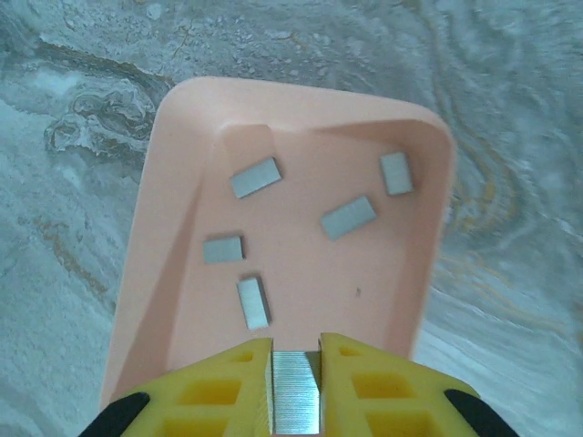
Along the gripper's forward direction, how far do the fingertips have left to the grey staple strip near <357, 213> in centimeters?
That'd be 9.2 cm.

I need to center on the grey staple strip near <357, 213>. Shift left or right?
That's right.

